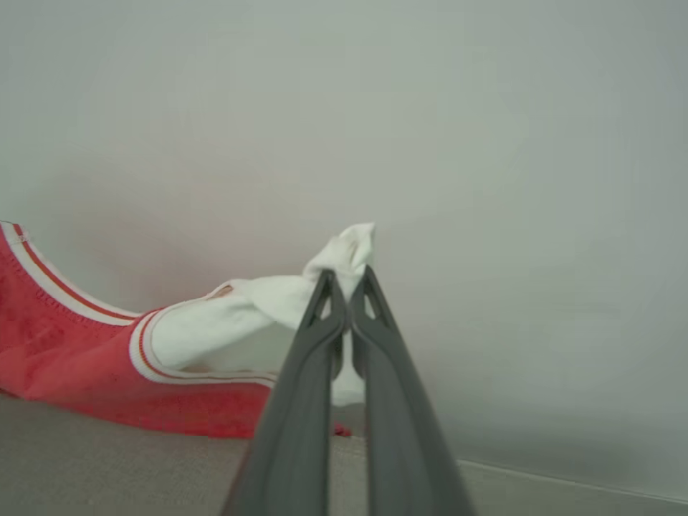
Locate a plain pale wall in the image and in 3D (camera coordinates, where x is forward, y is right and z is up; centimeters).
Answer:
(567, 142), at (24.0, 15.7, 8.1)

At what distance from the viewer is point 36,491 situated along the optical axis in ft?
0.810

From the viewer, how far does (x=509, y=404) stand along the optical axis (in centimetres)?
40.6

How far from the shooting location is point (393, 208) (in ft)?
0.959

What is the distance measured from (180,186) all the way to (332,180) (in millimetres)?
141

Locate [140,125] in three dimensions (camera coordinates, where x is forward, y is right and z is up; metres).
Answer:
(0.284, -0.168, 0.110)

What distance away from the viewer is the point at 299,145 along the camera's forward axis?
0.895 ft

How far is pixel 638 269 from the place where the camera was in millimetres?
288

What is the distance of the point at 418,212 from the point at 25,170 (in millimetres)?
380

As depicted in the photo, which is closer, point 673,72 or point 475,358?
point 673,72

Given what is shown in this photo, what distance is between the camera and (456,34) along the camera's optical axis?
0.703 feet

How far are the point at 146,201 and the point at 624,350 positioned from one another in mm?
493

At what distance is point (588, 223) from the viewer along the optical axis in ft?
0.892

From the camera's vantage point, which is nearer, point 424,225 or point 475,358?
point 424,225

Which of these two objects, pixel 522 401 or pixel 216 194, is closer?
pixel 216 194

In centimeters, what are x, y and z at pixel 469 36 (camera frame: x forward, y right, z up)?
(21.4, 7.9, 13.9)

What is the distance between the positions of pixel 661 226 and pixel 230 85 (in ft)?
1.140

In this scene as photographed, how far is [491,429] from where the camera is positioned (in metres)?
0.411
